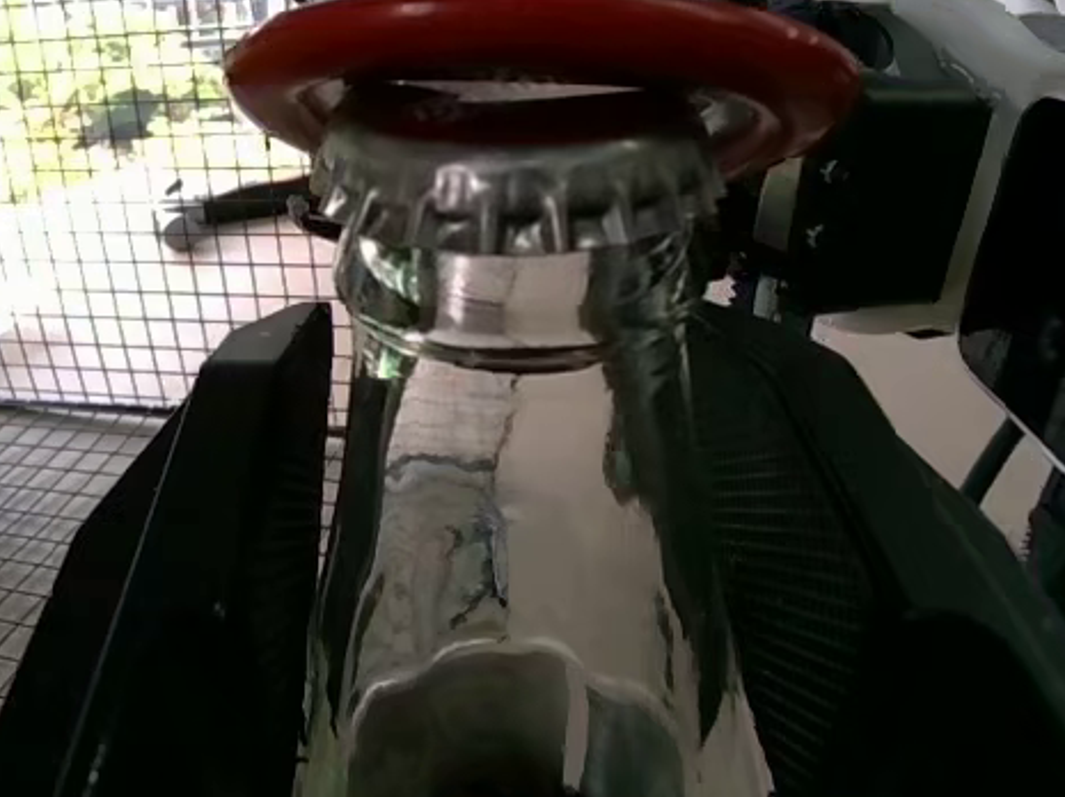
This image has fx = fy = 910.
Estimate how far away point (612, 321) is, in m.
0.072
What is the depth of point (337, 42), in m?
0.066
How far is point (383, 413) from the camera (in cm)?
7.6
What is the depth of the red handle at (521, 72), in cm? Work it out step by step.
Actual size ≈ 4.9 cm
Opposite edges: (230, 55), (856, 92)
Size in the image = √((856 - 230)² + (92 - 55)²) = 627 px
Distance = focal length · actual size / size in the image = 910 · 4.9 / 627 = 7.1 cm
